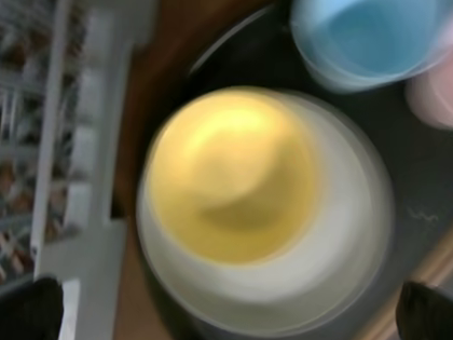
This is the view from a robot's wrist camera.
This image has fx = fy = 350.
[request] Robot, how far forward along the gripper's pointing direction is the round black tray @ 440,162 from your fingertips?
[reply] around 16.6 centimeters
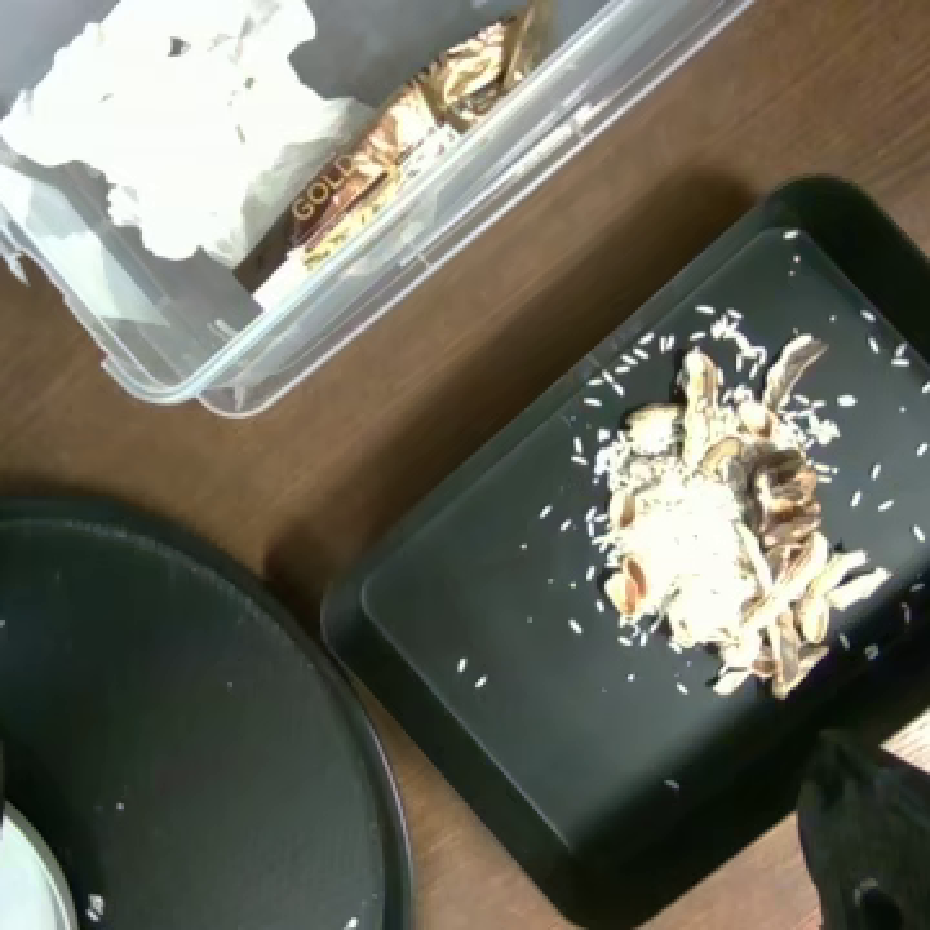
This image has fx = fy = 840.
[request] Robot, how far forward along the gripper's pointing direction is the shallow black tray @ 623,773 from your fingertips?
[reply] around 20.7 centimeters
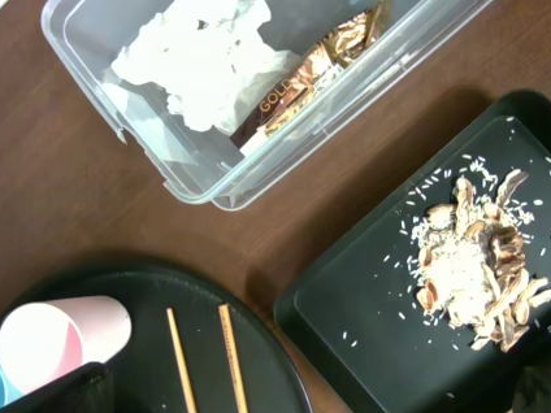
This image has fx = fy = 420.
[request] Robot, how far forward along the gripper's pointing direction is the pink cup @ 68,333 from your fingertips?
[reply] around 21.2 centimeters
